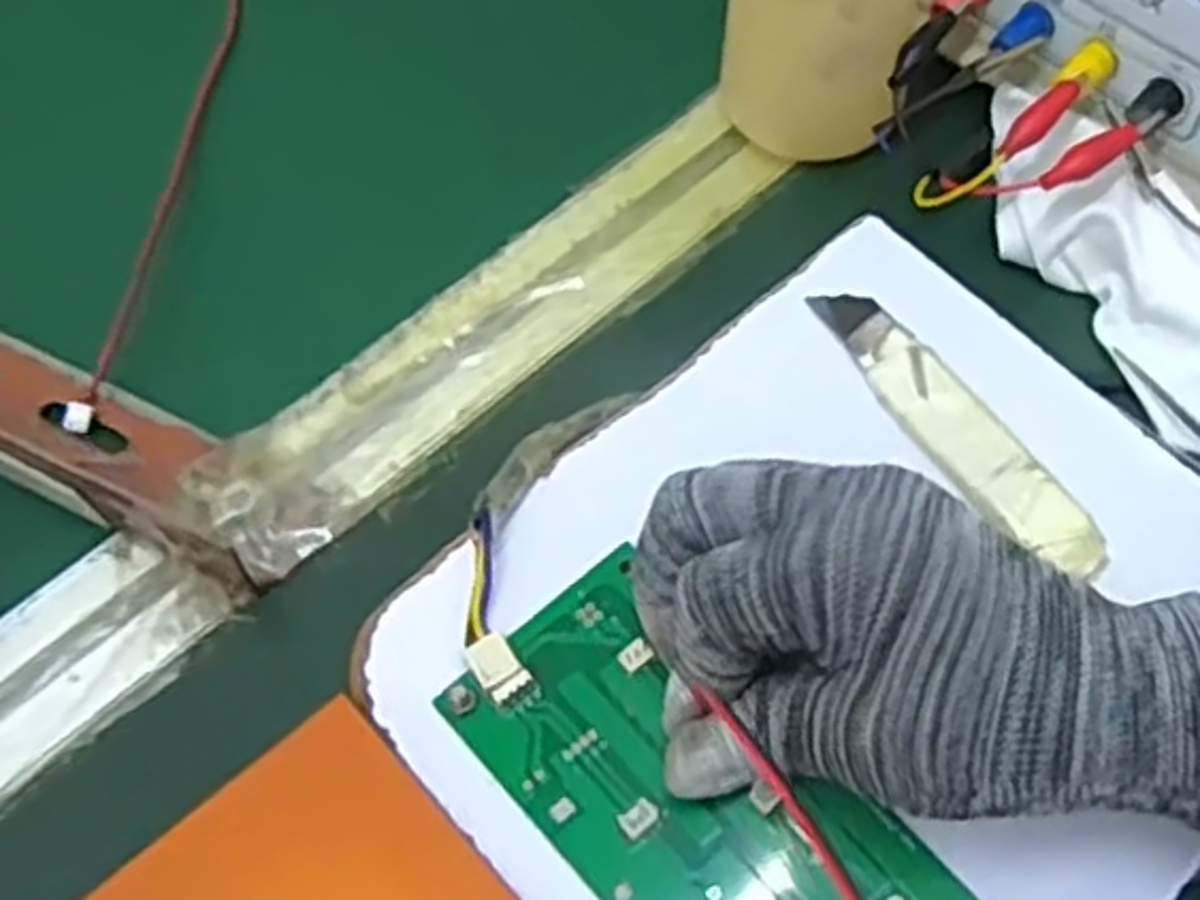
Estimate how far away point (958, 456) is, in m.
0.367
